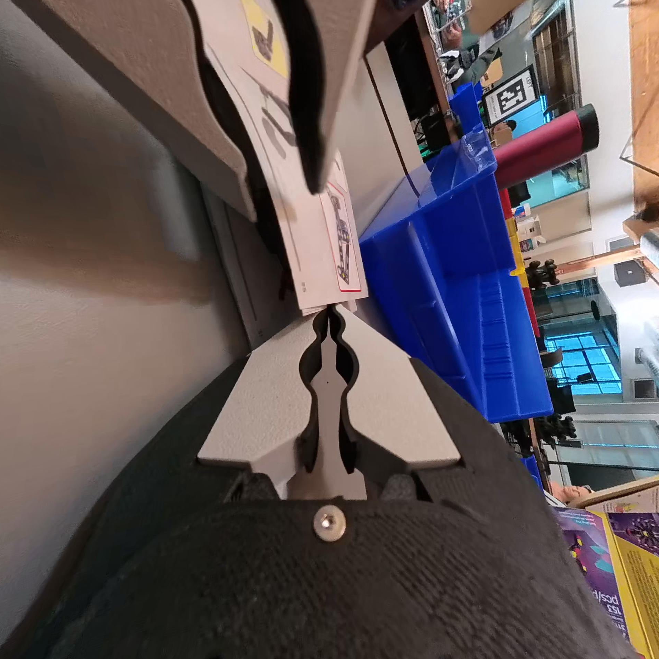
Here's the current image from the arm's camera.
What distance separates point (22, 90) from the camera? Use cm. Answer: 7.7cm
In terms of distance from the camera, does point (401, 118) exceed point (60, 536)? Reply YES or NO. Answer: YES
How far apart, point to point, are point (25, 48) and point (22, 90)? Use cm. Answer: 1.4cm
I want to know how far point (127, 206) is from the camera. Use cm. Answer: 9.3cm
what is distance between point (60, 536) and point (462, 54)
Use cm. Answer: 200.7cm
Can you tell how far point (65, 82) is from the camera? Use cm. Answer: 8.5cm
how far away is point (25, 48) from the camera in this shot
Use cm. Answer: 7.9cm
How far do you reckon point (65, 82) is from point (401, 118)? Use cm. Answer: 49.5cm
